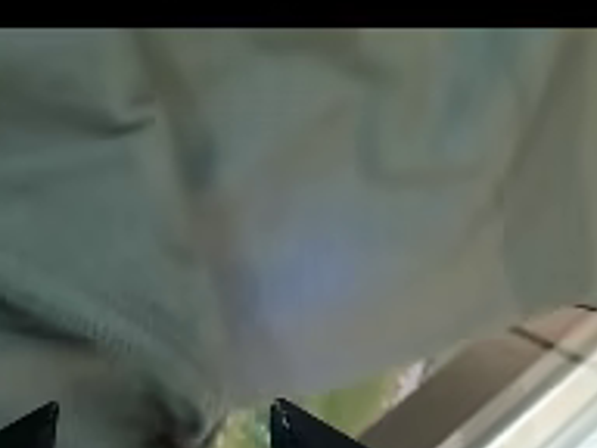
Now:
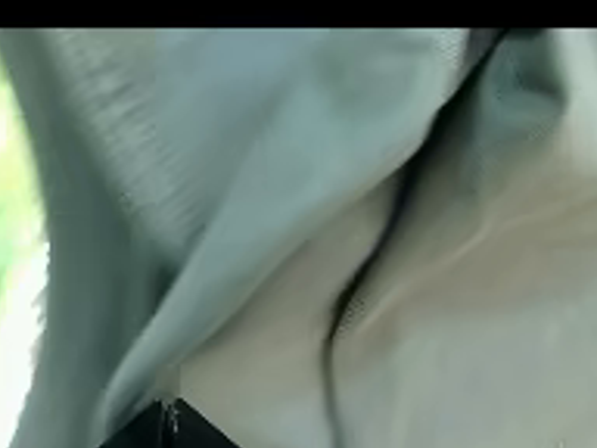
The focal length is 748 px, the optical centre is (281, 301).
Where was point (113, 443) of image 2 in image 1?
on the gripper
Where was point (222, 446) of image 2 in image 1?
on the gripper
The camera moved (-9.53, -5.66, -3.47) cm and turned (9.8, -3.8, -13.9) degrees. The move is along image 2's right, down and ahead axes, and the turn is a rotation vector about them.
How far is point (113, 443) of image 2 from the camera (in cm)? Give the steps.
Match in image 1: it moves with the camera, so can't triangulate
Depth ≈ 13.7 cm
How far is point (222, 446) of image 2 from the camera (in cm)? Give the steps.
Match in image 1: it moves with the camera, so can't triangulate
Depth ≈ 13.5 cm
